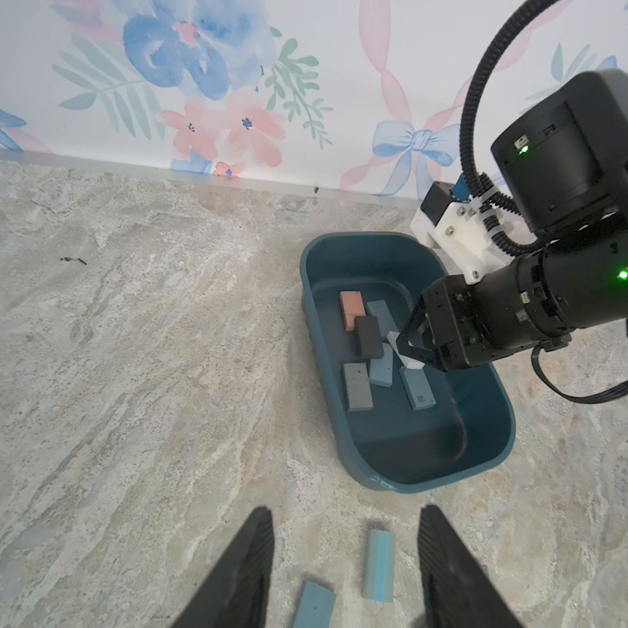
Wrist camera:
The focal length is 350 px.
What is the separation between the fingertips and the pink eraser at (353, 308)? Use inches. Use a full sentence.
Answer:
From the end effector fingertips to the pink eraser at (353, 308) it is 11.9 in.
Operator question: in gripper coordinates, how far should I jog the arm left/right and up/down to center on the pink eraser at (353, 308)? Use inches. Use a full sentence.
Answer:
The in-plane displacement from the gripper axis to the pink eraser at (353, 308) amounts to 0.2 in to the right and 3.1 in down.
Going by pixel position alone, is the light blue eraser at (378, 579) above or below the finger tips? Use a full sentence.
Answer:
In the picture, the light blue eraser at (378, 579) is below the finger tips.
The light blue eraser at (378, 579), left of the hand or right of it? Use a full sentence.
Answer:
To bring the tool in line with the light blue eraser at (378, 579), nudge it right.
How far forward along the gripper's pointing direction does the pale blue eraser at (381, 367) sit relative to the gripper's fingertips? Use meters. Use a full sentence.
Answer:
To be level with the pale blue eraser at (381, 367), the gripper must still advance 0.239 m.
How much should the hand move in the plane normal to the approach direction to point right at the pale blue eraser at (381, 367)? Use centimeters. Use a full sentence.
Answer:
The alignment correction needed for the pale blue eraser at (381, 367) in gripper coordinates is 3.4 cm to the right and 11.7 cm down.
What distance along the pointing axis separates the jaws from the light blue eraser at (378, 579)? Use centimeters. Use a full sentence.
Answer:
Counting only the direction the gripper points, the light blue eraser at (378, 579) is ahead of the jaw tips by 9.2 cm.
